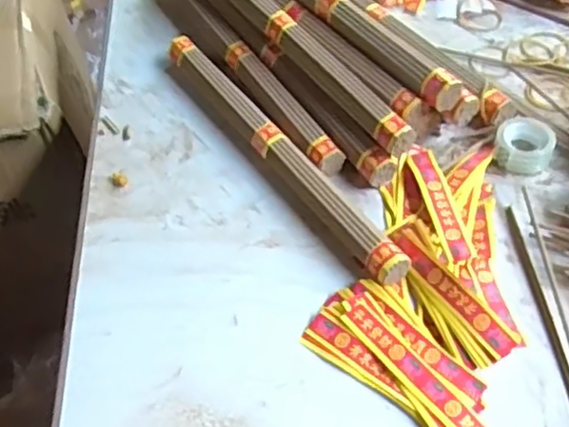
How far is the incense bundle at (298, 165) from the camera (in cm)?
53.8
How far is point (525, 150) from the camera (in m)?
0.525
